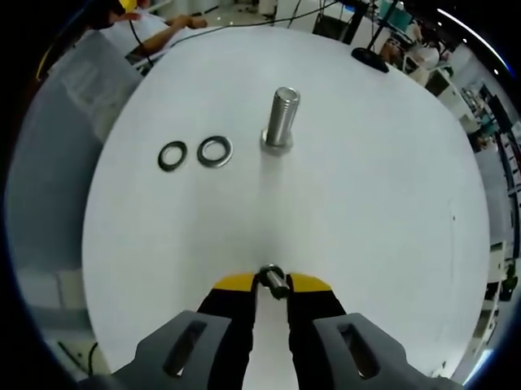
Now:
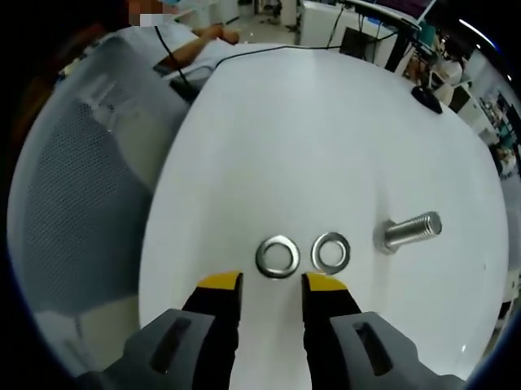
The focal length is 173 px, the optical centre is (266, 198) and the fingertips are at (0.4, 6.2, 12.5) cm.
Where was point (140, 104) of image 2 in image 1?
[116, 93]
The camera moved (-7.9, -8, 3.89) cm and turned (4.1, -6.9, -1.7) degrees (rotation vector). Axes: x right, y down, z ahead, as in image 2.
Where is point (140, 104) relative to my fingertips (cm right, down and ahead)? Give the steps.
Match in image 1: (116, 93)
Lens distortion: too large to triangulate
Depth by eye: about 14.5 cm
Right of the camera: about -15.3 cm
Down from the camera: about -11.5 cm
From the fingertips = (right, down, depth) - fingertips = (-15.3, -11.5, 14.5) - (0.4, 6.2, 12.5) = (-15.7, -17.7, 2.0) cm
Between the fingers? no
